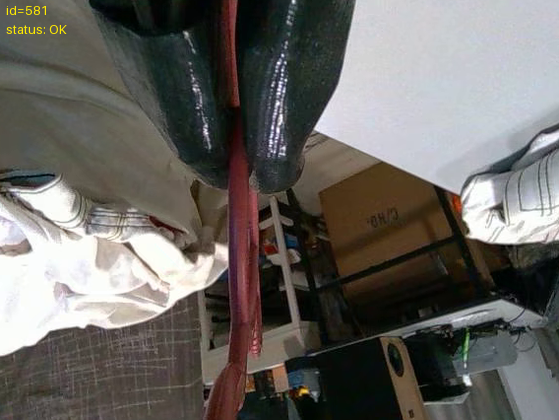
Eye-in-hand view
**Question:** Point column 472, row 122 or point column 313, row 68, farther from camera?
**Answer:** Point column 472, row 122.

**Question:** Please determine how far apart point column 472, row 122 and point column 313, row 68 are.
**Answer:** Roughly 0.280 m.

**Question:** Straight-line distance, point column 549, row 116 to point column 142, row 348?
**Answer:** Roughly 0.588 m.

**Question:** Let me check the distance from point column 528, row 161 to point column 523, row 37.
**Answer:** Roughly 0.152 m.

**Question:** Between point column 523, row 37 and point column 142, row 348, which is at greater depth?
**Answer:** Point column 142, row 348.

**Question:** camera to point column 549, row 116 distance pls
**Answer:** Roughly 0.310 m.

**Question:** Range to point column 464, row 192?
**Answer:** Roughly 0.396 m.

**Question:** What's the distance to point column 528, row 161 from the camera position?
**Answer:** Roughly 0.350 m.

